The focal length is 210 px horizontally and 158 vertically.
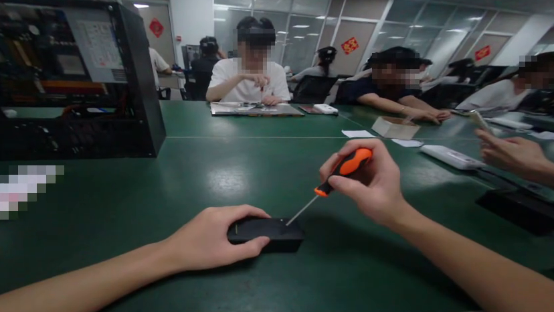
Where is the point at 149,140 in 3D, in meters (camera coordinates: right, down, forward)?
(-0.304, -0.048, 0.460)

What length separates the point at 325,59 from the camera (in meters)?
2.480

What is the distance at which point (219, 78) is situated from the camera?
1115mm

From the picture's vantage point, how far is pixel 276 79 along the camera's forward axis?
133.4 cm

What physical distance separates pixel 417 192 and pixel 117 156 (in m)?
0.726

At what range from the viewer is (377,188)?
229mm

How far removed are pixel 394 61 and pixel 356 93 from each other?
26.4 cm

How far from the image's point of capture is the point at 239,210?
0.263m

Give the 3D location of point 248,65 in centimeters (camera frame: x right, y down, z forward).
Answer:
(-15.2, -60.3, 108.3)

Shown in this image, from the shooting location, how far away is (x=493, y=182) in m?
0.598

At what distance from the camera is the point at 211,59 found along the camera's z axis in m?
2.247

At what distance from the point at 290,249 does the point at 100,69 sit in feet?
1.729

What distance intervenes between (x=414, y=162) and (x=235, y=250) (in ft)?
2.121

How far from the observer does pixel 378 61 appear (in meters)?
1.383

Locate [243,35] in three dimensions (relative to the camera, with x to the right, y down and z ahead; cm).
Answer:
(-17.4, -77.3, 105.4)

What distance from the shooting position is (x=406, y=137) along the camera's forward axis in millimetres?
859
